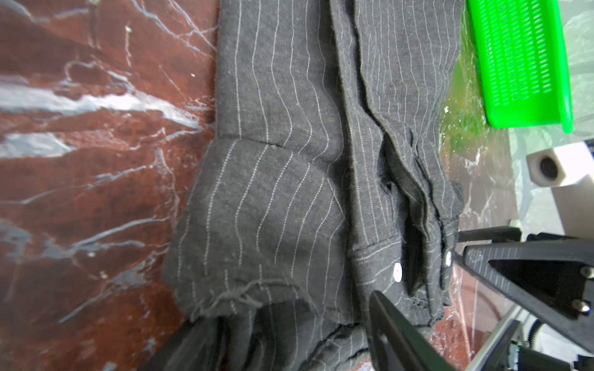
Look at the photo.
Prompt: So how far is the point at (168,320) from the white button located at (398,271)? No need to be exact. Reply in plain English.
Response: The point at (168,320) and the white button located at (398,271) are 13 centimeters apart.

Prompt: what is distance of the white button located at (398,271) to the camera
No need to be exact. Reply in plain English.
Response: In camera coordinates, the white button located at (398,271) has a depth of 14 centimeters.

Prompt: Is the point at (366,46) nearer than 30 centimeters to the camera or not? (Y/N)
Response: Y

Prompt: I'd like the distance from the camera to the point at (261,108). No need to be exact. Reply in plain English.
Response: Measured from the camera, the point at (261,108) is 10 centimeters away.

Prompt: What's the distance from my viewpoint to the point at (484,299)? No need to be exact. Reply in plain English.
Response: The camera is separated from the point at (484,299) by 31 centimeters.

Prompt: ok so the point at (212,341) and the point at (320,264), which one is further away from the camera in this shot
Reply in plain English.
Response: Of the point at (212,341) and the point at (320,264), the one farther from the camera is the point at (320,264).

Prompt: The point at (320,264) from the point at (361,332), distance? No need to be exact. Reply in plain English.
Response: The point at (320,264) and the point at (361,332) are 6 centimeters apart.

